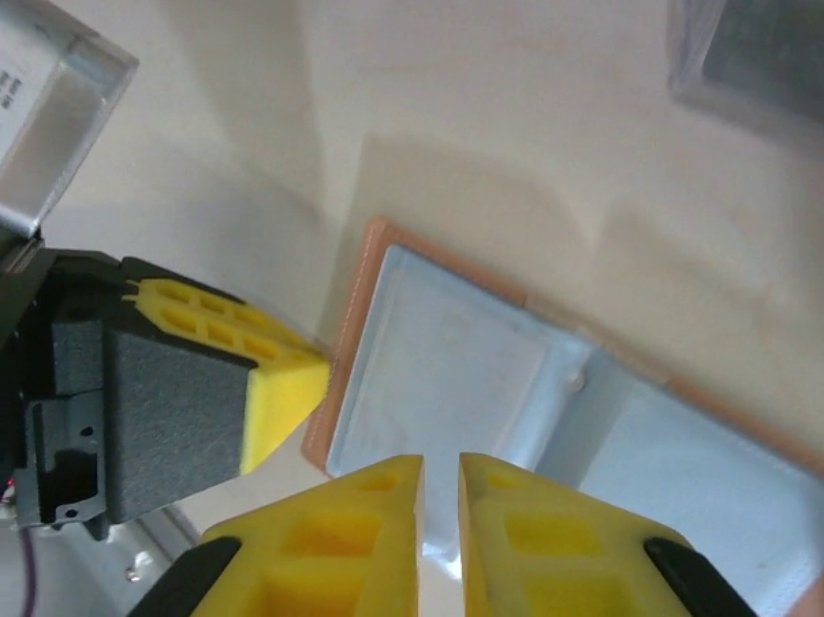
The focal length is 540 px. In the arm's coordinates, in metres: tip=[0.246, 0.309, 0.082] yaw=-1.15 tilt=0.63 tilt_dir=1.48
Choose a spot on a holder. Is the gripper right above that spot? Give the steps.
Holder: pixel (451, 371)
Where the gripper would land: (559, 384)
Gap right in the image ≈ -0.033 m
Gap up in the image ≈ -0.002 m
Image right, in the arm's axes = (cos(yaw), sin(yaw)) = (cos(-1.15), sin(-1.15)) = (0.408, -0.913)
Image up, in the arm's axes = (-sin(yaw), cos(yaw)) = (0.913, 0.408)
Move = gap right × image right + gap up × image up = -0.033 × (0.408, -0.913) + (-0.002) × (0.913, 0.408) = (-0.015, 0.029) m
Goal = tip + move = (0.246, 0.309) + (-0.015, 0.029) = (0.231, 0.338) m
Length of the move = √((-0.015)² + 0.029²) = 0.033 m
Lined up (within 0.02 m)? 0.033 ≥ 0.02, so no
